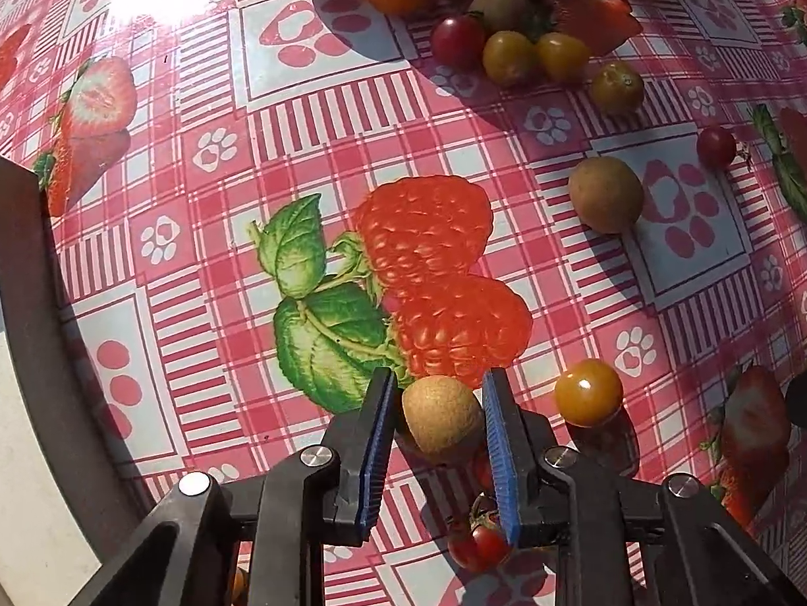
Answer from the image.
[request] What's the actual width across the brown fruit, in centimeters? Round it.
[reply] 2 cm
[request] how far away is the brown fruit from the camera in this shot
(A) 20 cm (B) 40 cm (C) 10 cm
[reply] (C) 10 cm
